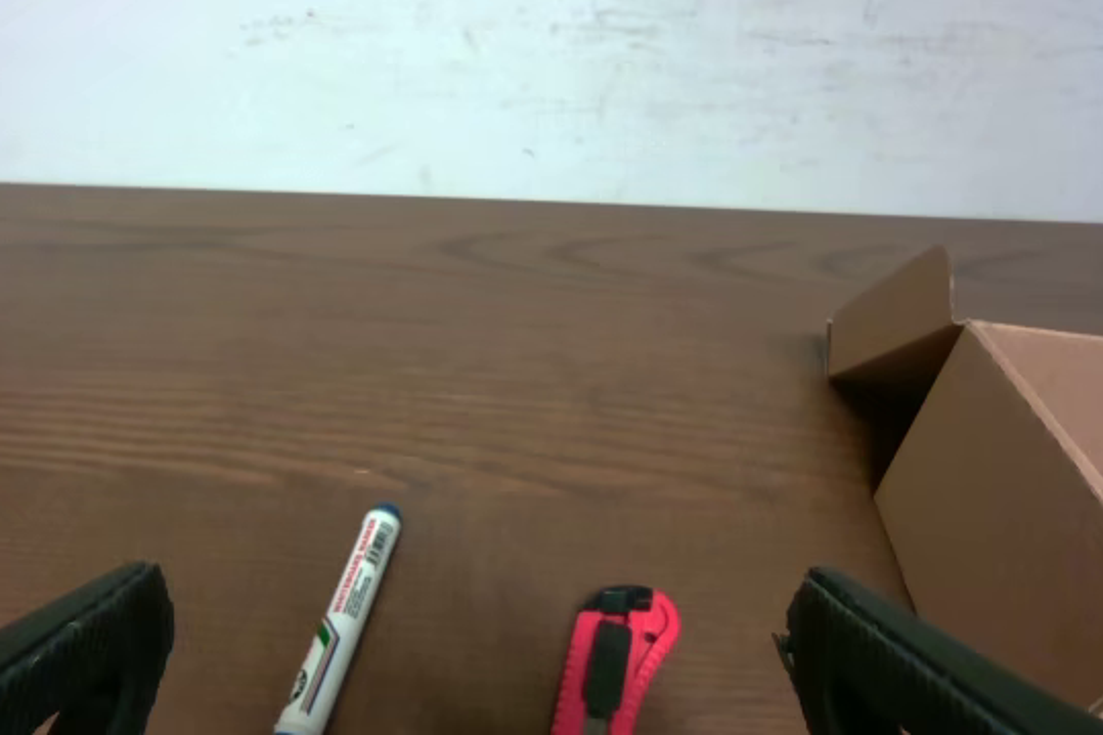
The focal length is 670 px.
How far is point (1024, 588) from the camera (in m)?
0.210
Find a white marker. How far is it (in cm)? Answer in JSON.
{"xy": [316, 686], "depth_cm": 22.1}
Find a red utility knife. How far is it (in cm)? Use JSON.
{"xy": [625, 631], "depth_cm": 24.2}
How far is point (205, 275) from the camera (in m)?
0.474
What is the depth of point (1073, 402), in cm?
25.7
